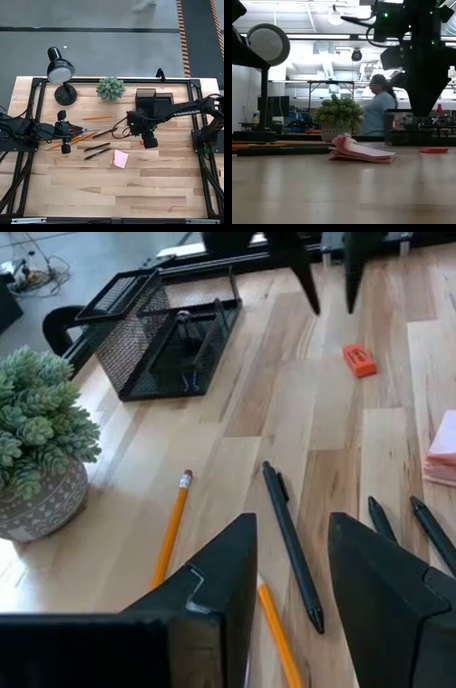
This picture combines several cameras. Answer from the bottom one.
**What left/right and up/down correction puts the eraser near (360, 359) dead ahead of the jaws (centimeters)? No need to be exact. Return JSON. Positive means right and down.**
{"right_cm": 9, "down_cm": -1}

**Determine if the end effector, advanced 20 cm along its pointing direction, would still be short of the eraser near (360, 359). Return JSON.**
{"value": true}

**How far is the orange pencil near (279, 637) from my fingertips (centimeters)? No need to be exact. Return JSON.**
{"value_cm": 15}

